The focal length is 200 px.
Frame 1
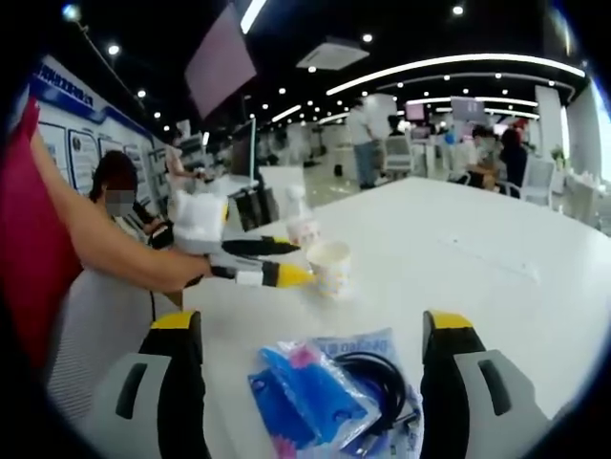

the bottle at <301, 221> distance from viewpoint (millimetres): 360
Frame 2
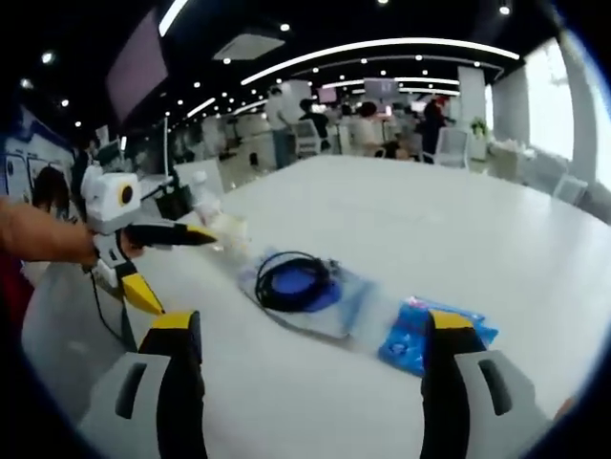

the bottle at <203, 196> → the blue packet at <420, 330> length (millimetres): 438
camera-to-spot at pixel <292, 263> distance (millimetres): 333
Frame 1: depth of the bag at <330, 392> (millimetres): 142
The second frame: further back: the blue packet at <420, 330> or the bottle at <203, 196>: bottle
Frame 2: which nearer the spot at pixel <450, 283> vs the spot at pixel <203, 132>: spot at pixel <450, 283>
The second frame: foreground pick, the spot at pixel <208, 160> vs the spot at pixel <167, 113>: spot at pixel <208, 160>
